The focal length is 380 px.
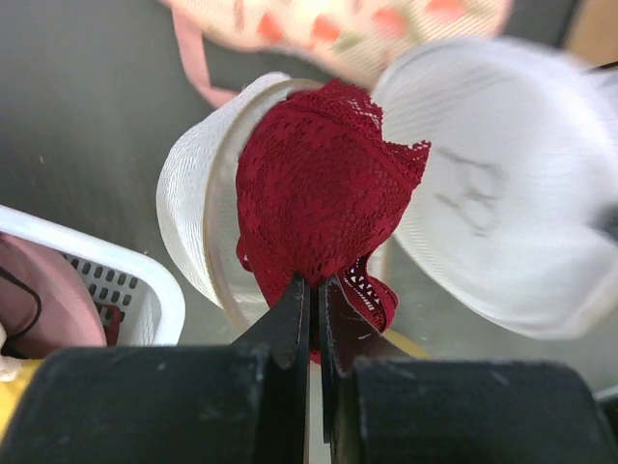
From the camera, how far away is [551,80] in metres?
0.141

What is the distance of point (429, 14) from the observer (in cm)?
30.4

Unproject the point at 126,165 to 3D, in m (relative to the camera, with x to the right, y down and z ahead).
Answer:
(-0.154, -0.055, 0.308)

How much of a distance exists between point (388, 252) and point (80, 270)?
0.892 feet

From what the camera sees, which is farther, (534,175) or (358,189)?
(534,175)

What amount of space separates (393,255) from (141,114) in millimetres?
256

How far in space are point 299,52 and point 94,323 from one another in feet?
0.848

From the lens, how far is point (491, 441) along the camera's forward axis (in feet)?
0.095

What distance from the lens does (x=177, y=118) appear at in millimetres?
310

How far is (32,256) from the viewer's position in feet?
0.772

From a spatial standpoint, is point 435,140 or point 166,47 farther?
point 166,47

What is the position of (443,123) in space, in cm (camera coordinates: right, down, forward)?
(6.5, -5.4, 18.7)

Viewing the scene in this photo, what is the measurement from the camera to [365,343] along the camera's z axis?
0.080 meters

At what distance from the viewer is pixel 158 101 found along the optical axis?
305 mm

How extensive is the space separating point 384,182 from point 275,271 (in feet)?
0.167

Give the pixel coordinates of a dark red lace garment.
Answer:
(314, 193)

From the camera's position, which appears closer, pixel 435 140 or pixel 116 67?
pixel 435 140

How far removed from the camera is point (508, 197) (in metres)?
0.180
